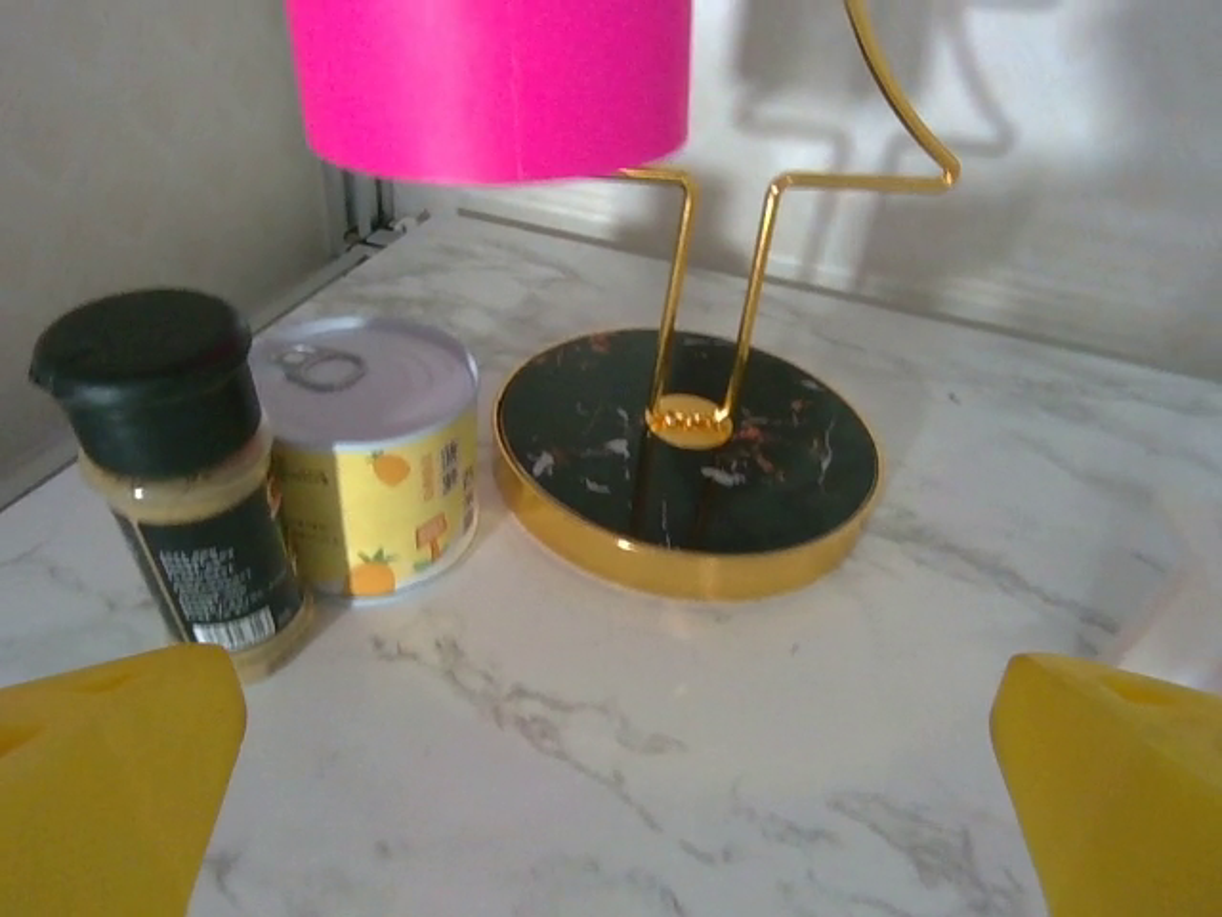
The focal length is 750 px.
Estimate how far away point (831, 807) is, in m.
0.200
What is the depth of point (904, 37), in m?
0.388
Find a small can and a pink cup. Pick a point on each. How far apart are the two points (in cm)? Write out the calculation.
Small can: pixel (373, 449), depth ≈ 20.6 cm
Pink cup: pixel (487, 86), depth ≈ 12.9 cm
Offset in the image plane ≈ 7.6 cm
Depth offset = 20.6 − 12.9 = 7.7 cm
Distance = √(offset in the image plane² + depth offset²) = √(7.6² + 7.7²) = 10.8 cm
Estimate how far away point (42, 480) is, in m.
0.270
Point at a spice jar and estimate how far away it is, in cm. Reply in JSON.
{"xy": [172, 469], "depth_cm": 16.1}
